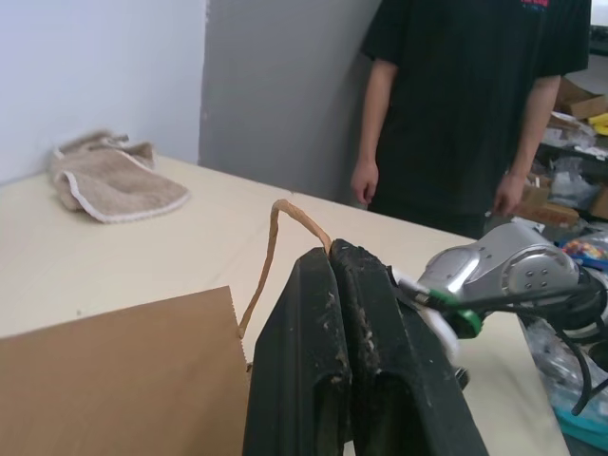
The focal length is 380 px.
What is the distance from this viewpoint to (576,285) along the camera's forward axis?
11.24 inches

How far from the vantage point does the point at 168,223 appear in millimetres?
544

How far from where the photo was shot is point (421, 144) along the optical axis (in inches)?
35.12

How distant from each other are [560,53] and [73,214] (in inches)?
40.82

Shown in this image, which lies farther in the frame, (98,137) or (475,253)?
(98,137)

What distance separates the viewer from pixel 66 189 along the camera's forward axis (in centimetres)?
52.6

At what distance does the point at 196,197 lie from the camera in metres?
0.632

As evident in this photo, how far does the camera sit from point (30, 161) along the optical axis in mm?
587

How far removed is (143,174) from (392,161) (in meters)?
0.574

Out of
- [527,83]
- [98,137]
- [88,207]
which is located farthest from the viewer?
[527,83]

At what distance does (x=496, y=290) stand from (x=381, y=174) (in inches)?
26.66

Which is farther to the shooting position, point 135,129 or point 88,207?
point 135,129

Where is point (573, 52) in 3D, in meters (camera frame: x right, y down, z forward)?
(0.614, -0.402, 0.840)

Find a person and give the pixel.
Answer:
[465, 114]

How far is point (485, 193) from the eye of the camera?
0.909 meters

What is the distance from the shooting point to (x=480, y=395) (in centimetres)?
36.8

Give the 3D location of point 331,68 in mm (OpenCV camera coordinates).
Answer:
(69, -400, 930)

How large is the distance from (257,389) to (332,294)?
0.81 inches
